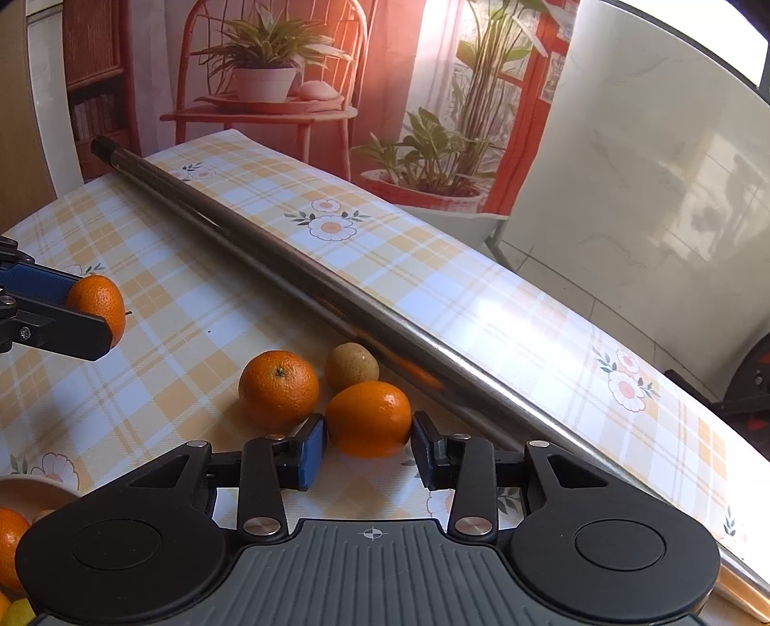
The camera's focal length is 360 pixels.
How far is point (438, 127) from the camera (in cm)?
75.2
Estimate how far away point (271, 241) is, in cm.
21.8
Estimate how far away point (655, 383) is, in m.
0.225
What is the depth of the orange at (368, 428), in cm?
14.2
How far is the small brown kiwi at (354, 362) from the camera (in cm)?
17.6
